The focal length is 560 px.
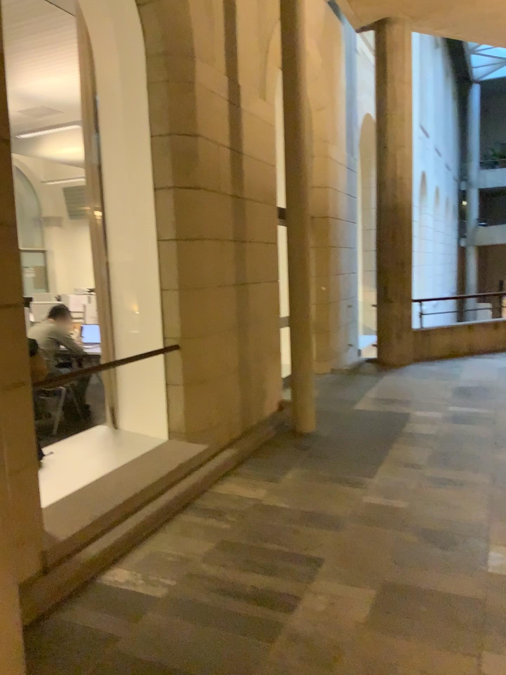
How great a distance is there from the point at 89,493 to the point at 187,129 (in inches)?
108

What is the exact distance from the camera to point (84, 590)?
2.65 meters

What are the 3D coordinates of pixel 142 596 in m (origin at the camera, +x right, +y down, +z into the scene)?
(-0.51, 1.23, 2.58)

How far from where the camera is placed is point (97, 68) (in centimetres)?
461

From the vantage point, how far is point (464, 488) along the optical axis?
3656 millimetres

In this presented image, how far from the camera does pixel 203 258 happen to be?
14.7ft

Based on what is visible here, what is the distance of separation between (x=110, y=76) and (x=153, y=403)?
2677 millimetres

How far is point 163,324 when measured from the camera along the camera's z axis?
4453 mm

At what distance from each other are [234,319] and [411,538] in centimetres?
249

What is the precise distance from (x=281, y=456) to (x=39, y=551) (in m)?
2.04

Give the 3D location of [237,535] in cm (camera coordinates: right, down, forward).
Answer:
(-8, 115, 314)

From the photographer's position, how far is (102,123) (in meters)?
4.66

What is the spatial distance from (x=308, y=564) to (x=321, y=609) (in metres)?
0.37

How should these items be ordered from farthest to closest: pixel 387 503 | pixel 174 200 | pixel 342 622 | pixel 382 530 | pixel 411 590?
1. pixel 174 200
2. pixel 387 503
3. pixel 382 530
4. pixel 411 590
5. pixel 342 622

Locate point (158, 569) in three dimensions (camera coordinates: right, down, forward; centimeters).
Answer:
(-47, 120, 281)

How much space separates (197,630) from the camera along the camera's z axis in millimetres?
2316

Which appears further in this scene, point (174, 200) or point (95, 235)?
point (95, 235)

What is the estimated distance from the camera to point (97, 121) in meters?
4.70

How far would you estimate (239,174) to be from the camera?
5.00 m

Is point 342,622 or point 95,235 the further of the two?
point 95,235

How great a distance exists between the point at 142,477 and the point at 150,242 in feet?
5.91

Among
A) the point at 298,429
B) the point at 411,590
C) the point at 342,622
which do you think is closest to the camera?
the point at 342,622
